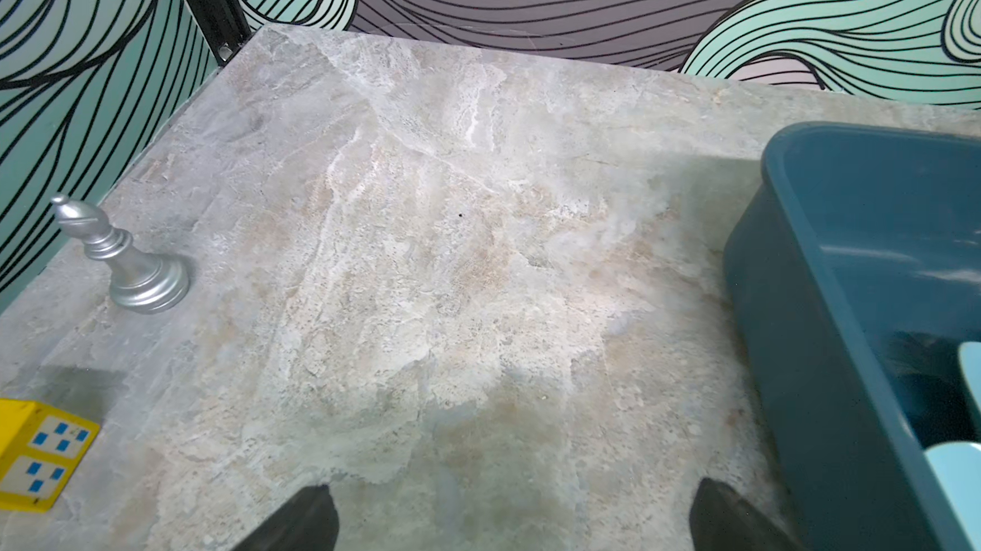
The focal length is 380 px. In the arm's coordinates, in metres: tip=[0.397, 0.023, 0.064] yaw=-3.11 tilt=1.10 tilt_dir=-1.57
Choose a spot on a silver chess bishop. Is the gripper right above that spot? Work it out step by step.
Silver chess bishop: pixel (121, 258)
Going straight down, the gripper lands at: (503, 523)
Gap right in the image ~ -0.167 m
Gap up in the image ~ 0.089 m
Image right, in the arm's axes = (cos(yaw), sin(yaw)) = (cos(-3.11), sin(-3.11)) = (-1.000, -0.032)
Image up, in the arm's axes = (-sin(yaw), cos(yaw)) = (0.032, -1.000)
Move = gap right * image right + gap up * image up = -0.167 * (-1.000, -0.032) + 0.089 * (0.032, -1.000) = (0.170, -0.084) m
New position = tip + move = (0.397, 0.023) + (0.170, -0.084) = (0.567, -0.061) m
Distance to move = sqrt(0.170**2 + (-0.084)**2) = 0.190 m
Lined up (within 0.02 m)? 0.190 >= 0.02, so no
